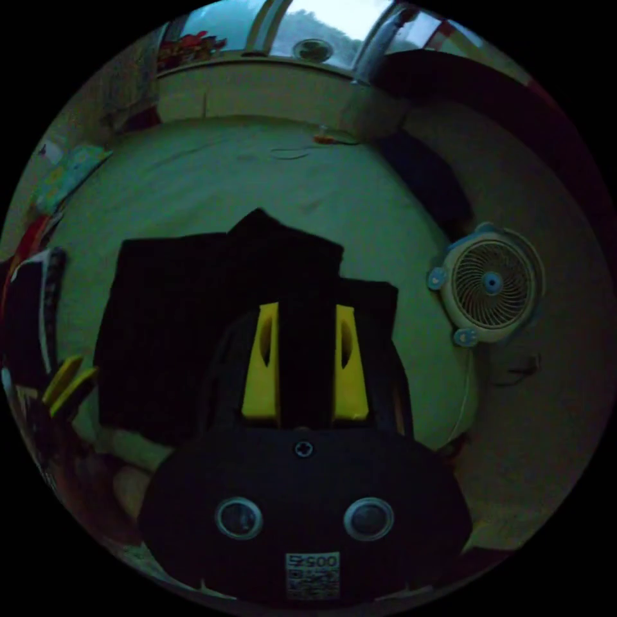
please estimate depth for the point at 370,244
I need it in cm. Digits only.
51.1
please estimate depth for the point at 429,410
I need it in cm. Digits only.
37.1
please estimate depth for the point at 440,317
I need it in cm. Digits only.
47.7
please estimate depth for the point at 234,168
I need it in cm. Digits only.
52.1
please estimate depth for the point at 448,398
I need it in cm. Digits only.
39.5
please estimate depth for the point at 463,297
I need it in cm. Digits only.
41.7
